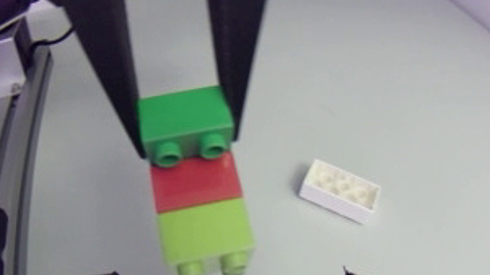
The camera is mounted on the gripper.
Roughly how long would you say the white brick is?
Answer: 6.6 centimetres.
At what distance from the camera does the white brick appear?
Answer: 30.6 centimetres.
